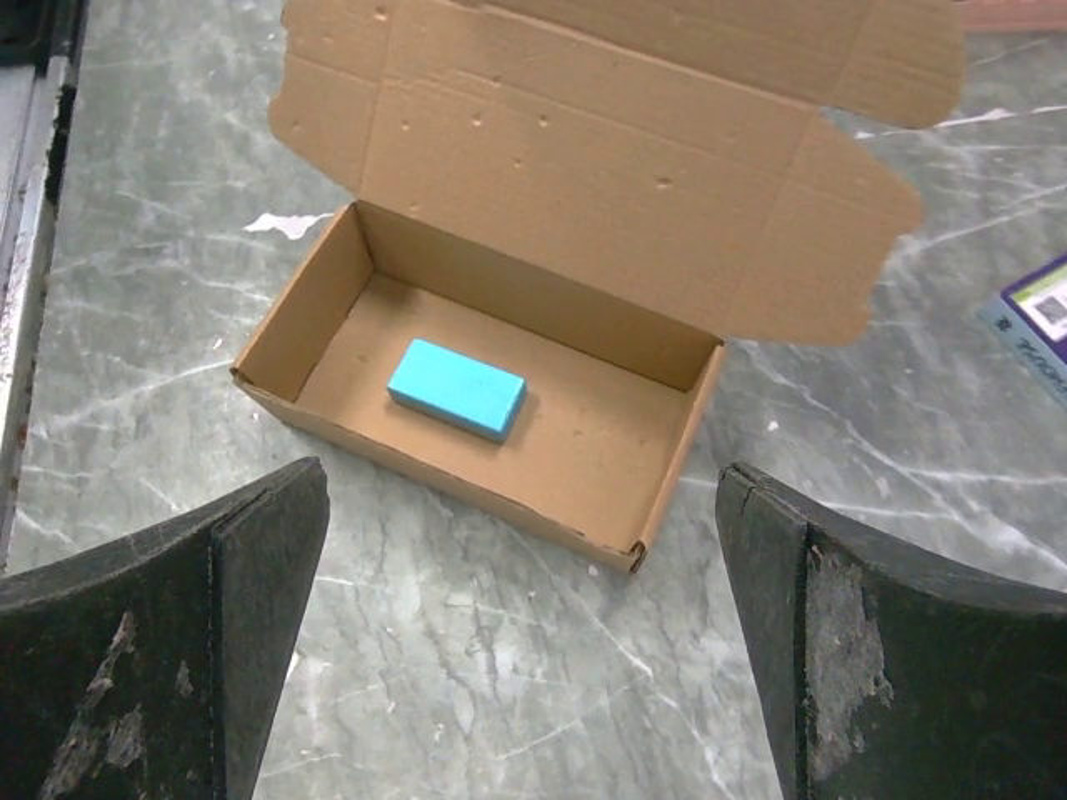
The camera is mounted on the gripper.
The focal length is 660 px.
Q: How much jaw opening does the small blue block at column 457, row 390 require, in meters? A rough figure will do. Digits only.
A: 0.03
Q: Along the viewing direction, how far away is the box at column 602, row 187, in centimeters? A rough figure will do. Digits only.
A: 26
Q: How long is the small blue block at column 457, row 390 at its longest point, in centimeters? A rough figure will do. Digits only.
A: 6
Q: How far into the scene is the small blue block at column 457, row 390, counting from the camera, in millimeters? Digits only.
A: 295
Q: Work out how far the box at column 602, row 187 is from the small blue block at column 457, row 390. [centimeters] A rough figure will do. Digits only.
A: 11
